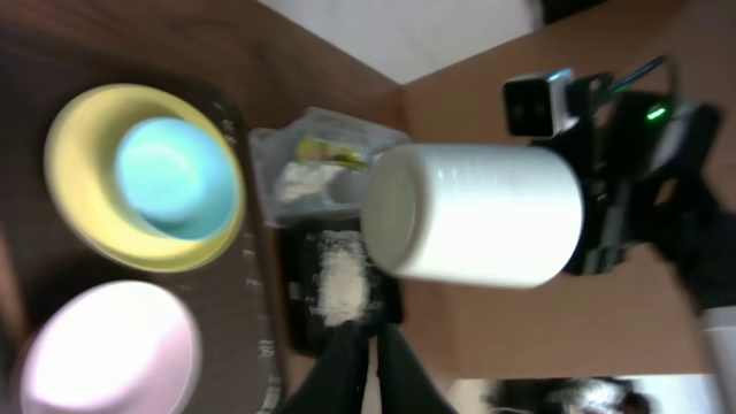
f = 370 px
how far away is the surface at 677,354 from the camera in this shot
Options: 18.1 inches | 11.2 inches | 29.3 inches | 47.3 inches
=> 29.3 inches
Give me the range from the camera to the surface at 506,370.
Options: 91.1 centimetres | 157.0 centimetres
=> 91.1 centimetres
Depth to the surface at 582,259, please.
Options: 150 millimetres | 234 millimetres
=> 234 millimetres
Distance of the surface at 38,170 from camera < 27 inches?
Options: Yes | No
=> Yes
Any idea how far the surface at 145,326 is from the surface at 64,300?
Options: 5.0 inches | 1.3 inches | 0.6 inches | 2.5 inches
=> 2.5 inches
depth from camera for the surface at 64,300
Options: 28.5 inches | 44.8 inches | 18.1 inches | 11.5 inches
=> 11.5 inches
